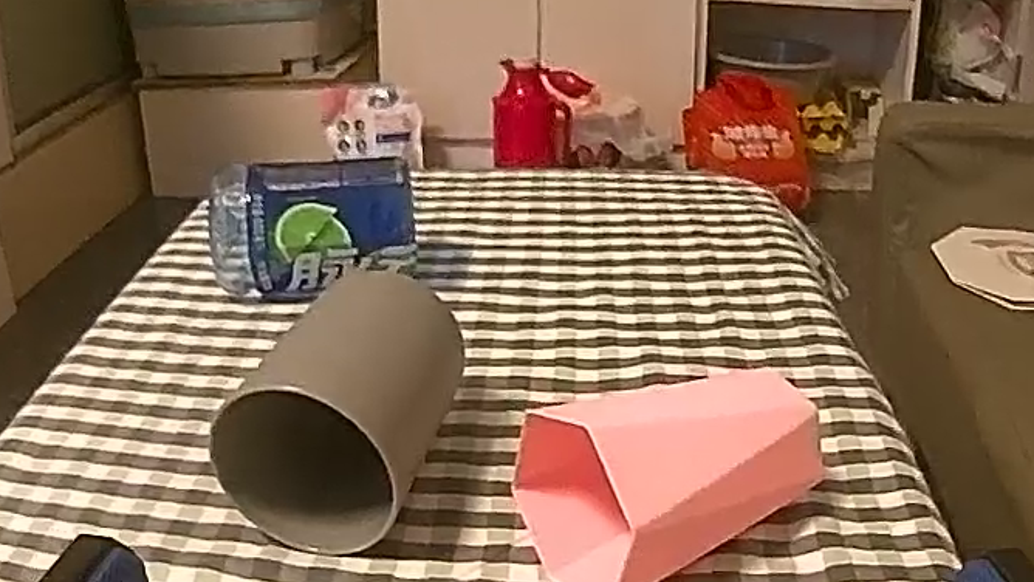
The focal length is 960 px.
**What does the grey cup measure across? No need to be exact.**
approximately 7 centimeters

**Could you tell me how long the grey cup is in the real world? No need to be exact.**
approximately 11 centimeters

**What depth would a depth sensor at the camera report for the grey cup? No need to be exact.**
approximately 37 centimeters

